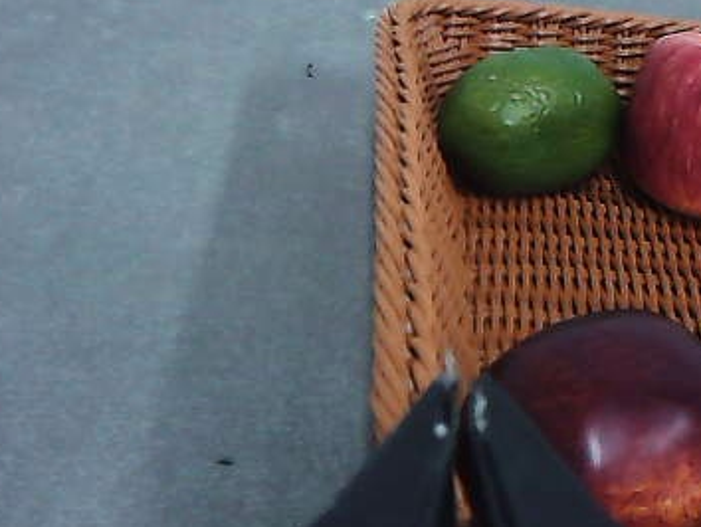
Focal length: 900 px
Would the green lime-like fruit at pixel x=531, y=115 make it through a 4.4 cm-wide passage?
no

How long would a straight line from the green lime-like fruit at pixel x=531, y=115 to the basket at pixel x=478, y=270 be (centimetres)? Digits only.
6.1

